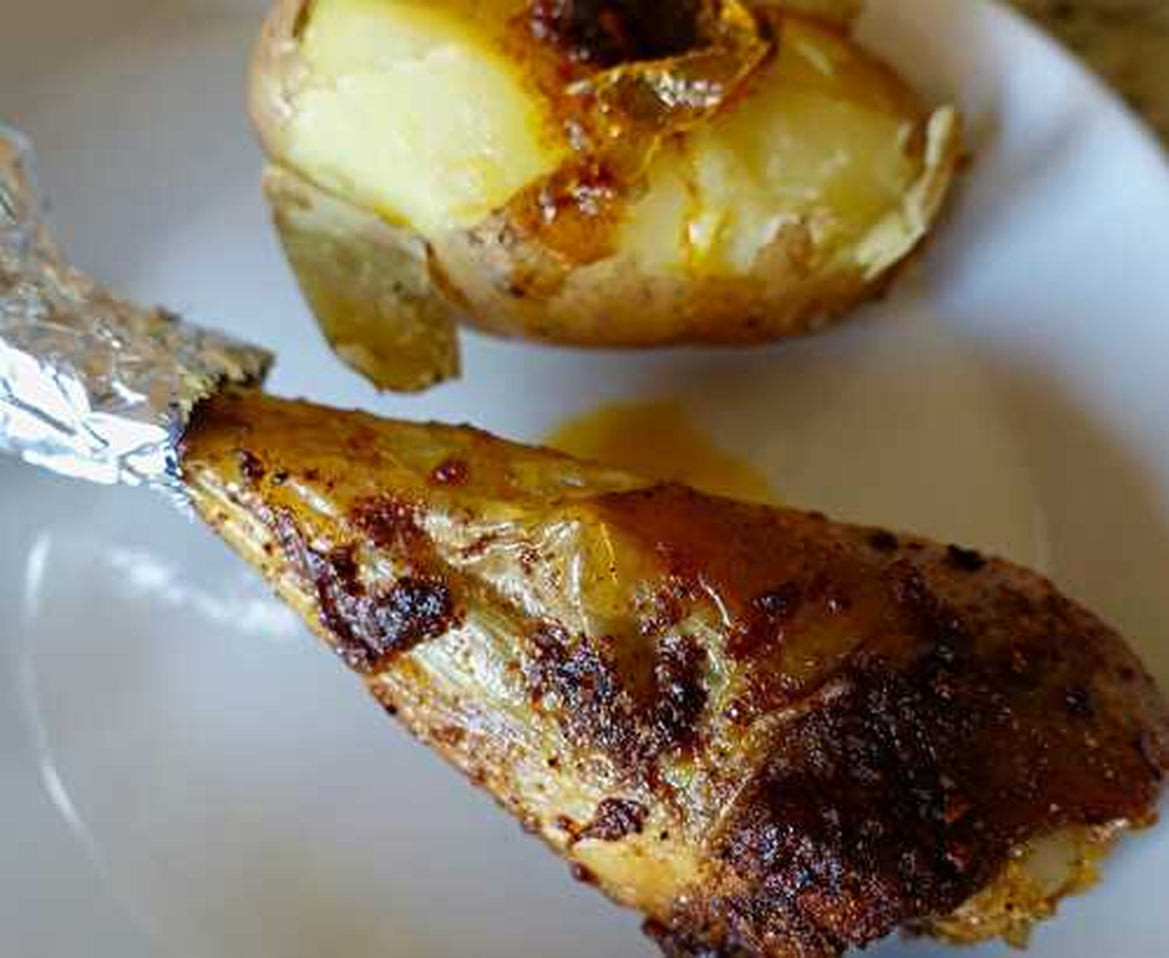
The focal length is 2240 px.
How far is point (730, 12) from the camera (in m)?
0.208
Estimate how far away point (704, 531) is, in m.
0.192
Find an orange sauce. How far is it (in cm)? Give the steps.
Pixel: (660, 449)
Edge pixels: (566, 421), (770, 484)
Span in the image = √((770 − 566)² + (484 − 421)²) = 214 px
True span ≈ 2.2 cm
Distance from the camera = focal length × true span / span in the image = 2240 × 2.2 / 214 = 23.0 cm
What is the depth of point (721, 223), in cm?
20.8
